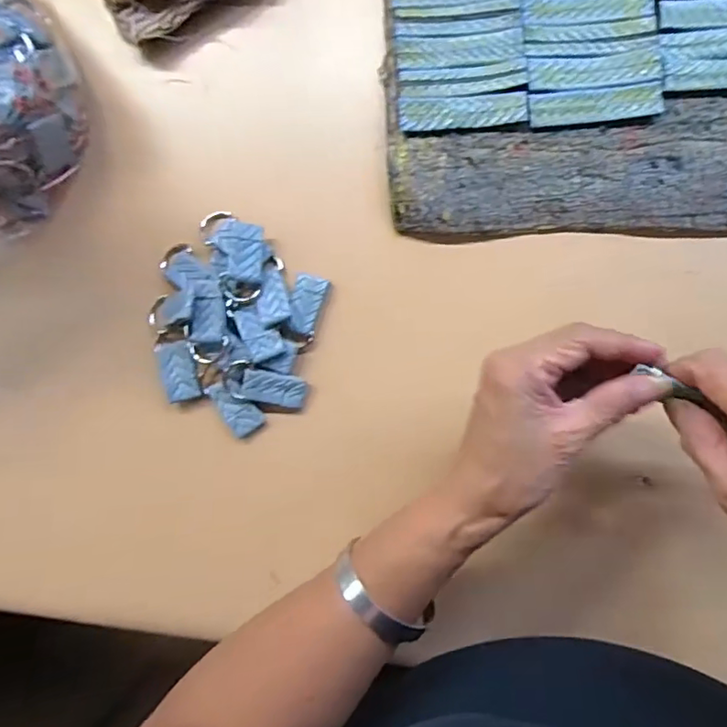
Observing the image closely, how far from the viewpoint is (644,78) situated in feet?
0.97

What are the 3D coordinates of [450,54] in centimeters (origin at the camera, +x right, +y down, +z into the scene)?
(5.5, -19.0, 32.1)

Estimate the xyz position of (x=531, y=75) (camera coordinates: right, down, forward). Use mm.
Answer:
(102, -173, 308)

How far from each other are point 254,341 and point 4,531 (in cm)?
23.8

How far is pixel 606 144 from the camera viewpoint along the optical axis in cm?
30.7

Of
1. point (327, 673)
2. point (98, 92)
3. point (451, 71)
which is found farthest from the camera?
point (98, 92)

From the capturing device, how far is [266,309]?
34.6 centimetres

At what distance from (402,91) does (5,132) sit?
8.74 inches

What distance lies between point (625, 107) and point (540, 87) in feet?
0.17

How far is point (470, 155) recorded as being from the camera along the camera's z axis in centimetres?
32.4

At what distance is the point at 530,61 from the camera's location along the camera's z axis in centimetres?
30.9

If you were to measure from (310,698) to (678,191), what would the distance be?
326 mm

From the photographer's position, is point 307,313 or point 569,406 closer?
point 569,406

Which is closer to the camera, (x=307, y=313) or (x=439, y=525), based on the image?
(x=439, y=525)

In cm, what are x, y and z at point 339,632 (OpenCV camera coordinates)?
(-0.8, 12.3, 26.8)

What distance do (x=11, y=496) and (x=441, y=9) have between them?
0.44 meters

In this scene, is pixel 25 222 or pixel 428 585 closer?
pixel 428 585

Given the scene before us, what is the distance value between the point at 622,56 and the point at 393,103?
0.14 m

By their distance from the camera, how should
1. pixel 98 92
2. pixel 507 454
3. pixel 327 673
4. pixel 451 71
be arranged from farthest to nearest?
pixel 98 92 → pixel 451 71 → pixel 327 673 → pixel 507 454

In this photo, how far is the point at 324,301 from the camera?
0.35 metres

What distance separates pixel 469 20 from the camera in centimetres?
31.9

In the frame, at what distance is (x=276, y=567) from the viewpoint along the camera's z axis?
36.5cm

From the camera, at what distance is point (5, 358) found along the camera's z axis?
0.41 meters
